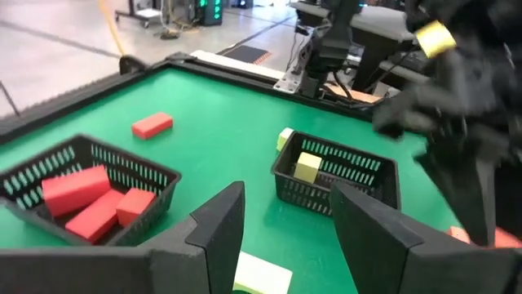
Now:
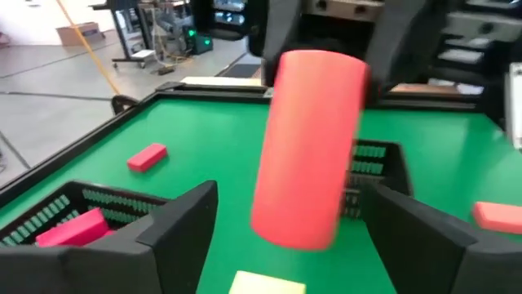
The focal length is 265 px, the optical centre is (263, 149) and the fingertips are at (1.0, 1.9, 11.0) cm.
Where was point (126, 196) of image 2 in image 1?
[132, 160]
